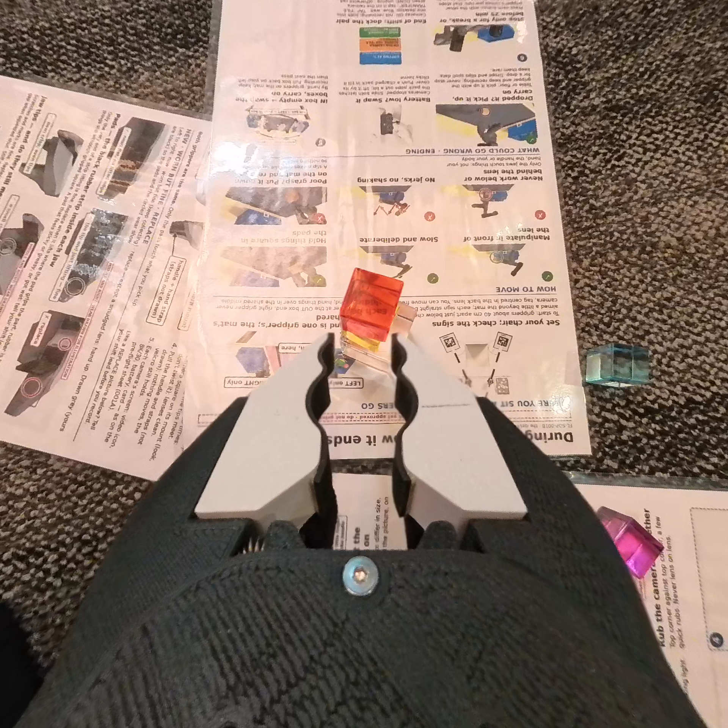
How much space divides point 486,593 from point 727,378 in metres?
0.302

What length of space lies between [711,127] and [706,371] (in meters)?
0.211

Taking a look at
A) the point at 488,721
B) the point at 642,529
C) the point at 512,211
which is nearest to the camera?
the point at 488,721

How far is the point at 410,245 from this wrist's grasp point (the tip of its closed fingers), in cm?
12.3

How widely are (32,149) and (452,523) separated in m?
0.405

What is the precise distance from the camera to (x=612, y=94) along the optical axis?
0.862 feet

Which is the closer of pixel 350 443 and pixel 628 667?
pixel 628 667

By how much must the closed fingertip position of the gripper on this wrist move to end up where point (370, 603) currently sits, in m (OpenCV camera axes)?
(0.001, 0.050, -0.106)

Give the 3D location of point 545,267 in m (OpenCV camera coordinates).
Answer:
(0.140, -0.074, 0.236)

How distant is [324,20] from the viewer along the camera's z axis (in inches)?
10.76

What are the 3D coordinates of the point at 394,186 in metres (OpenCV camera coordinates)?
(0.025, -0.144, 0.248)

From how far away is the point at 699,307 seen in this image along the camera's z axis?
0.758 feet

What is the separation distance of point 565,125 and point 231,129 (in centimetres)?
28.1

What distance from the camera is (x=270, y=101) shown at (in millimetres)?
260

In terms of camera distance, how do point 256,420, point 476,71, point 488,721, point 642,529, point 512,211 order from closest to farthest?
1. point 488,721
2. point 256,420
3. point 642,529
4. point 512,211
5. point 476,71

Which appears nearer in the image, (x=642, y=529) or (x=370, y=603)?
(x=370, y=603)

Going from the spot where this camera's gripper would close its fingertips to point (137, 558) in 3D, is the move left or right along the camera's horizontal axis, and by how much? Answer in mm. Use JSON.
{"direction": "left", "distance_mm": 41}

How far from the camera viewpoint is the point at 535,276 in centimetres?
23.5

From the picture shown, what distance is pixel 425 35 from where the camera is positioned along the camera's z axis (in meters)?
0.271

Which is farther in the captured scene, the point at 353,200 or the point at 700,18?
the point at 700,18

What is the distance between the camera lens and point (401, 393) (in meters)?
0.105

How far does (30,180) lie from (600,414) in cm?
47.8

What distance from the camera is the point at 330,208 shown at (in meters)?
0.244

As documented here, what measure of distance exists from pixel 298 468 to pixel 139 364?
0.213 m

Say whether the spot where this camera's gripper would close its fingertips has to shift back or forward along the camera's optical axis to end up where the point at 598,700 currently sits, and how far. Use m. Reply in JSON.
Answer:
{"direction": "back", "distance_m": 0.115}

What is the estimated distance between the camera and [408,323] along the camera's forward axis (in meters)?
0.191

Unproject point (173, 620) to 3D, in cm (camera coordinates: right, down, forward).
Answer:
(-2.8, 3.8, 4.5)
